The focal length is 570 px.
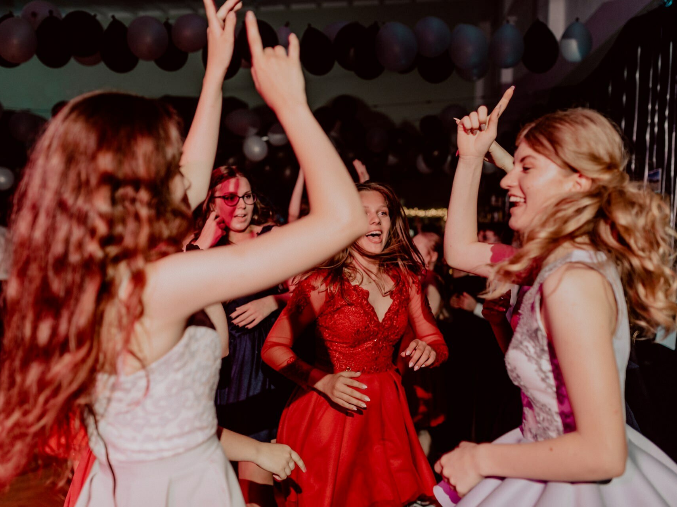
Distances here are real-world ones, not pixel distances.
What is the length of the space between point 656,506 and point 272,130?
640cm

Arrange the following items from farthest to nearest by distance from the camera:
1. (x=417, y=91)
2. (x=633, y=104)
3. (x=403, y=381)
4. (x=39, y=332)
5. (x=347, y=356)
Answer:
(x=417, y=91), (x=633, y=104), (x=403, y=381), (x=347, y=356), (x=39, y=332)

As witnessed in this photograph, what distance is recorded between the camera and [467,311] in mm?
4409

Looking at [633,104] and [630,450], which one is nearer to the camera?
[630,450]

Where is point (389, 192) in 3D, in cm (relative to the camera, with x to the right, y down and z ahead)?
(23, -28, 262)

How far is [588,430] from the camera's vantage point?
1029 mm

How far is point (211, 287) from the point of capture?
0.98 meters

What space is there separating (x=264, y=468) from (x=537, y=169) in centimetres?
95

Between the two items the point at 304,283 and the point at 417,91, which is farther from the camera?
the point at 417,91

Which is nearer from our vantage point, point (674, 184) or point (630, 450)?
point (630, 450)

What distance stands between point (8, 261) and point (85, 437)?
1.48 ft

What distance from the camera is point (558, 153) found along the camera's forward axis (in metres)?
1.30

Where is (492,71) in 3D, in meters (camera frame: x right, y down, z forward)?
(2.51, -2.95, 9.25)

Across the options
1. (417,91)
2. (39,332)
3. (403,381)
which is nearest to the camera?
(39,332)

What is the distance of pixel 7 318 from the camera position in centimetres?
115

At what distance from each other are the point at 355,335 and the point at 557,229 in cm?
118

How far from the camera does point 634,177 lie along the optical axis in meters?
4.18

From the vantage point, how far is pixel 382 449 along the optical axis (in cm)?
215

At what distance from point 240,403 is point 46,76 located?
343 inches

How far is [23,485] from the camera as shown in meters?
3.54

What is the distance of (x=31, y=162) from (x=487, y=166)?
644 centimetres

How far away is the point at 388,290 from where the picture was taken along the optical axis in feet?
8.08

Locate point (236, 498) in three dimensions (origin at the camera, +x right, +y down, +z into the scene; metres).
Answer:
(-0.21, 0.51, 1.18)
